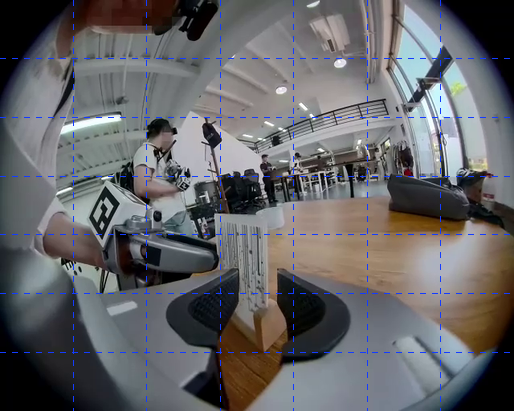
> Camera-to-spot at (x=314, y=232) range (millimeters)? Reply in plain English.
It's about 336 mm away.
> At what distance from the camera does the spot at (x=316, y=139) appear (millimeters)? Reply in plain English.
It's roughly 4563 mm from the lens.
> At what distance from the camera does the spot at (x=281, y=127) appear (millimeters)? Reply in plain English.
Close to 5599 mm.
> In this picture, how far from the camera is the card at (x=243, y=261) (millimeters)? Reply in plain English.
Depth: 109 mm.
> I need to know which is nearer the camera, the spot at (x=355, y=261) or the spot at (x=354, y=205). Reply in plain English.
The spot at (x=355, y=261) is closer to the camera.
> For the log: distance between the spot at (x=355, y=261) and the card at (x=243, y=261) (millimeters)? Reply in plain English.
213 mm
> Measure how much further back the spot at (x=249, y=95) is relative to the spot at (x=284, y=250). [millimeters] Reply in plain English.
3478 mm farther.
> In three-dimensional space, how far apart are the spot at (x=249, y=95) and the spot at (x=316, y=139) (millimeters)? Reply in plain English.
Somewhere around 3338 mm.
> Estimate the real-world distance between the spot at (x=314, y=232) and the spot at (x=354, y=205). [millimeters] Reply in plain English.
The distance is about 315 mm.
